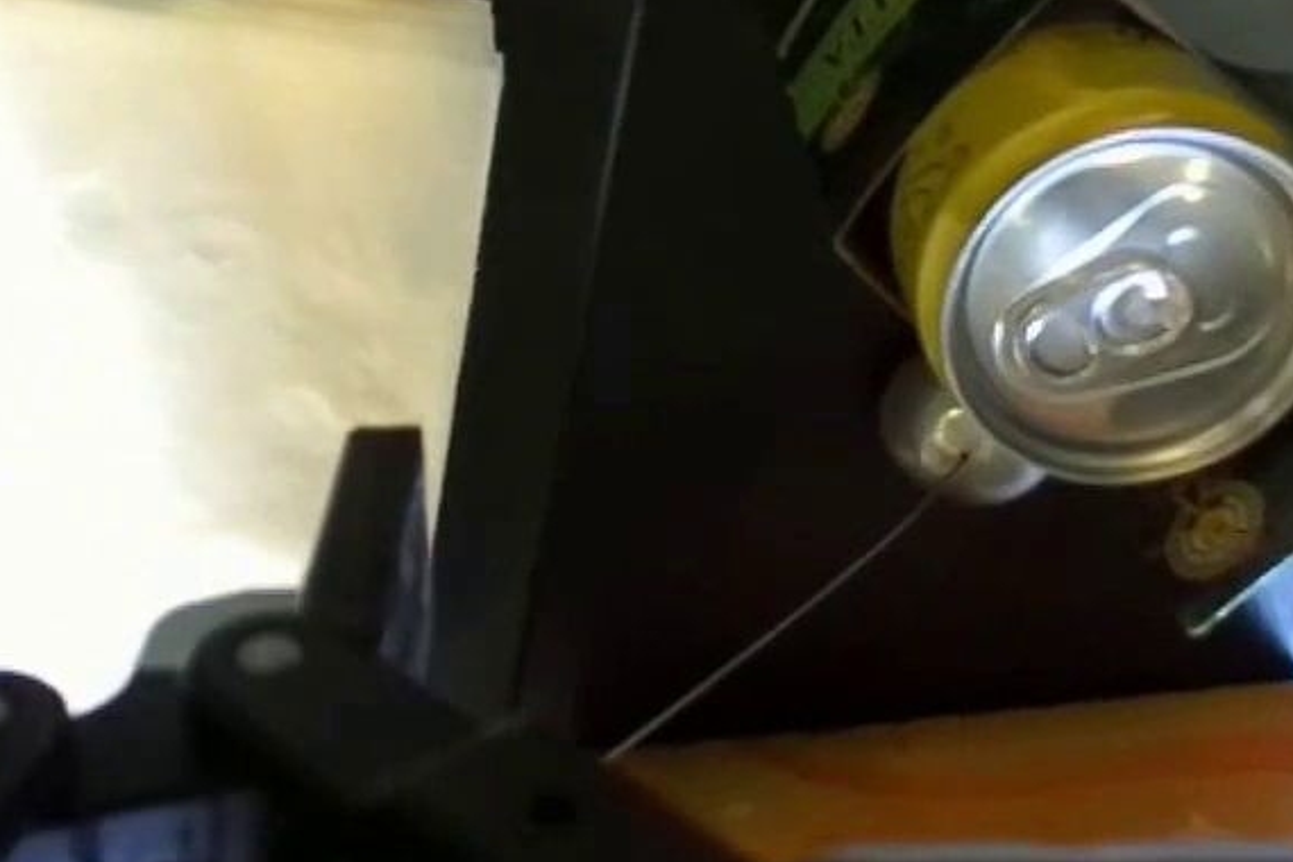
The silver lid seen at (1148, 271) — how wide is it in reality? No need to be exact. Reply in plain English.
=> The silver lid seen at (1148, 271) measures 55 mm across.
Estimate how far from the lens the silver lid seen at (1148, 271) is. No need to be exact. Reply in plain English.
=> Seen from the camera, the silver lid seen at (1148, 271) lies at a depth of 228 mm.
